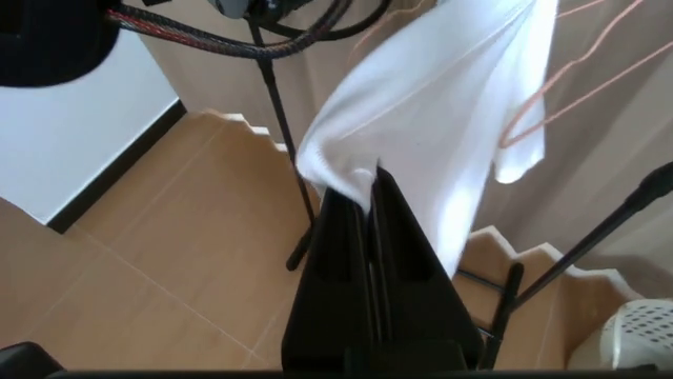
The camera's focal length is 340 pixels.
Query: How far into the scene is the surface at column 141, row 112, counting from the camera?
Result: Approximately 175.8 centimeters.
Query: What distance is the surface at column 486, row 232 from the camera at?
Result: Its depth is about 135.5 centimeters.
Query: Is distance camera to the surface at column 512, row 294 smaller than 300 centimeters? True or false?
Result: true
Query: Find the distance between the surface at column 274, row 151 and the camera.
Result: Looks like 175.7 centimeters.
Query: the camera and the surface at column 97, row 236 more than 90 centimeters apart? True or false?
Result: true
